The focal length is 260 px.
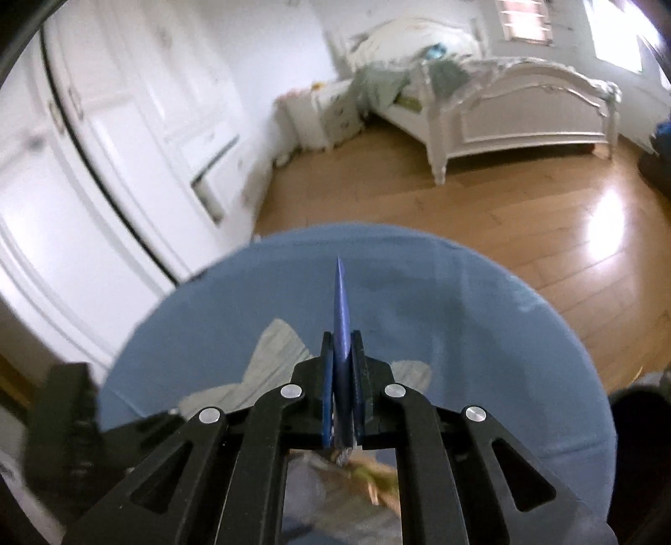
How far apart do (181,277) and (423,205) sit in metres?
1.143

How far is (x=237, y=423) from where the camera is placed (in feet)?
0.223

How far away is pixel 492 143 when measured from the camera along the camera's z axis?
1.148 metres

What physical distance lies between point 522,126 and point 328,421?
1.765m

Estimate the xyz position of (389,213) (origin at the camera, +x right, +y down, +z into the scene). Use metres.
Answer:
(0.265, -0.334, 1.277)

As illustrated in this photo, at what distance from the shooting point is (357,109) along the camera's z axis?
2.256 m

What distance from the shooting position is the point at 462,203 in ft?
3.813

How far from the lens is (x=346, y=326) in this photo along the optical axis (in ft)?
0.394

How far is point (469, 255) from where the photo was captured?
225 mm

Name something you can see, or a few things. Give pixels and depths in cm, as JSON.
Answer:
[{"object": "wooden floor", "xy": [524, 218], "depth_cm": 97.0}]

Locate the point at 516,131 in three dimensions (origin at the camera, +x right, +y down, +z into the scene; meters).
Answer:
(1.059, -0.880, 1.076)

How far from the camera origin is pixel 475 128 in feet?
3.562

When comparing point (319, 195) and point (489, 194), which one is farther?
point (319, 195)

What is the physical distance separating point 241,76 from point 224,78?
16.61 inches

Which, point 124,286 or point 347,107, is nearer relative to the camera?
point 124,286

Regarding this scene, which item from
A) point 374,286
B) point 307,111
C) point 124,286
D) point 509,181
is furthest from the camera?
point 307,111

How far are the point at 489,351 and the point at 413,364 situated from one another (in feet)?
0.198

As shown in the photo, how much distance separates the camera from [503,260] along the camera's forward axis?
870 millimetres
